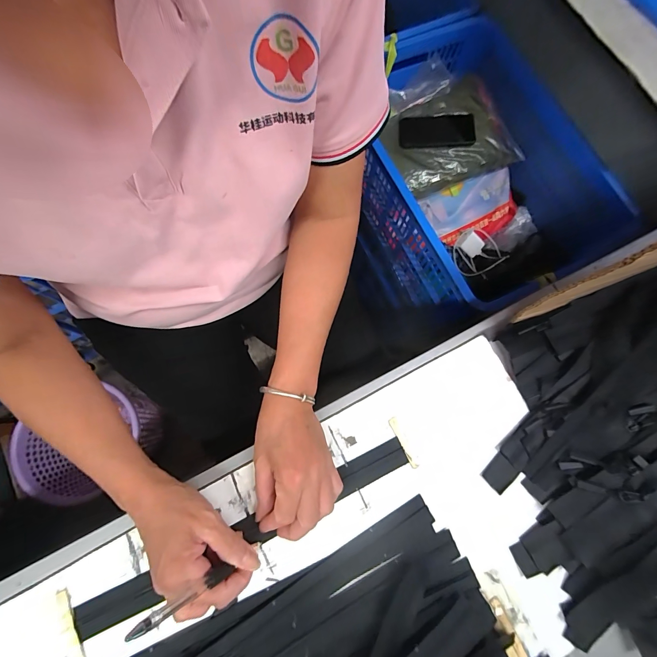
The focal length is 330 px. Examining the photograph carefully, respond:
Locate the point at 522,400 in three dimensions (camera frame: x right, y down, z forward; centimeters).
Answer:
(23.1, 8.6, 39.2)

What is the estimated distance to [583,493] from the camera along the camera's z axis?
1.131 feet

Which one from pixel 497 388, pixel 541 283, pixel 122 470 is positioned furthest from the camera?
pixel 541 283

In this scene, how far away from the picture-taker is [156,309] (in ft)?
1.240

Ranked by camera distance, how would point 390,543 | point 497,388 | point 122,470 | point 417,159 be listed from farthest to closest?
point 417,159, point 497,388, point 390,543, point 122,470

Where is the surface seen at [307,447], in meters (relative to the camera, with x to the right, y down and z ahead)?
(-0.020, 0.116, 0.321)

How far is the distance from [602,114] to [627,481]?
647 mm

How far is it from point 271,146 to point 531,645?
526mm

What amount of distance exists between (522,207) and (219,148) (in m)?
0.832

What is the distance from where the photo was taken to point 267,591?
0.327 m

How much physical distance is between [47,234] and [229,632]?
37.7cm

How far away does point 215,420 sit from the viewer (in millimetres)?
510

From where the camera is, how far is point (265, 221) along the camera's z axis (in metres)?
0.312

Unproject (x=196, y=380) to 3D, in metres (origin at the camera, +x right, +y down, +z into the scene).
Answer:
(-0.206, 0.080, 0.513)

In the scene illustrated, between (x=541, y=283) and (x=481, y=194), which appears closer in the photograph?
(x=541, y=283)

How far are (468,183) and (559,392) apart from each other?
0.605m

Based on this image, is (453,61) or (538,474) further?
(453,61)

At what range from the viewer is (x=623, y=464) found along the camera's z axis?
339 mm

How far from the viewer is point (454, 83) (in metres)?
0.807

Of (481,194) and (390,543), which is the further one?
(481,194)

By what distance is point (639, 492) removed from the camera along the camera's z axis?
1.064 feet

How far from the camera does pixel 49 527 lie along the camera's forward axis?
2.714ft

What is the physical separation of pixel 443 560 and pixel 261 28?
0.472m
